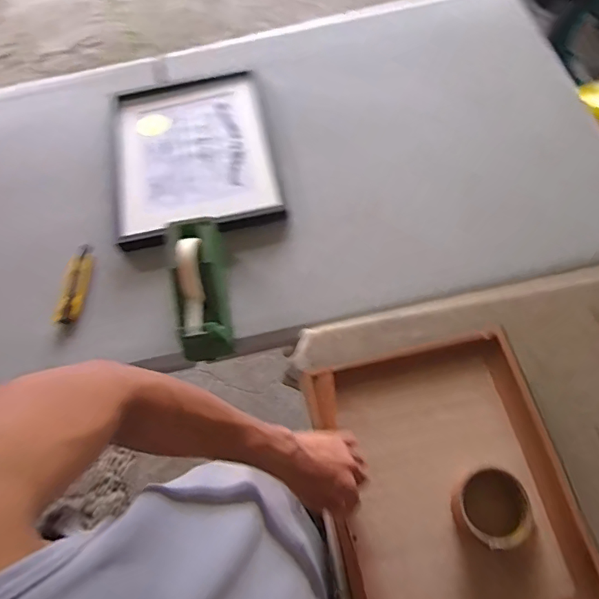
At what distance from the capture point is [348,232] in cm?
86.2

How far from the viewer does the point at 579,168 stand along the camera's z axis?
0.834 m

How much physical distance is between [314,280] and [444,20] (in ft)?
2.265

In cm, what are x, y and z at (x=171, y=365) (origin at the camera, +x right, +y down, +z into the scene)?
(-19.8, 10.2, 76.2)

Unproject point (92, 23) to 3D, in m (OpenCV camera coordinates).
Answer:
(-1.029, -1.371, 2.444)

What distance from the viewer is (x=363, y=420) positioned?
670 millimetres

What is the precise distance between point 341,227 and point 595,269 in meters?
0.416

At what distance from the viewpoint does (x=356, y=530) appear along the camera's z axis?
2.004 ft

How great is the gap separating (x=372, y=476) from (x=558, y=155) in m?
0.627

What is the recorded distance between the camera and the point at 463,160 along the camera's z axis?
862mm

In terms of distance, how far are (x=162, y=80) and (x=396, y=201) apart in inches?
22.75

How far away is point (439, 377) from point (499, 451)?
0.121 m

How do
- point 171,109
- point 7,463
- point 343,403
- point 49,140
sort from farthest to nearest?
point 49,140 > point 171,109 > point 343,403 > point 7,463

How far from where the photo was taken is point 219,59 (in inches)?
41.70

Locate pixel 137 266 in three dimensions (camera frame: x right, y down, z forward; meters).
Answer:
(-0.284, -0.057, 0.861)

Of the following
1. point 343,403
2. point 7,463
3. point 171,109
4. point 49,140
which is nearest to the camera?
point 7,463

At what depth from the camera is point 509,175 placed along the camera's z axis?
0.855 metres

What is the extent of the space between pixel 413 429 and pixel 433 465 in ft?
0.169

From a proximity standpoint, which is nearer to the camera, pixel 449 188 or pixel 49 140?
pixel 449 188

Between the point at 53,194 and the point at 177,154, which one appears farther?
the point at 53,194

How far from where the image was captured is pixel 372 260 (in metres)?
0.872

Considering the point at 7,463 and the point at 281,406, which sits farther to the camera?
the point at 281,406

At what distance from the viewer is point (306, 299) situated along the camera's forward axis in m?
0.826
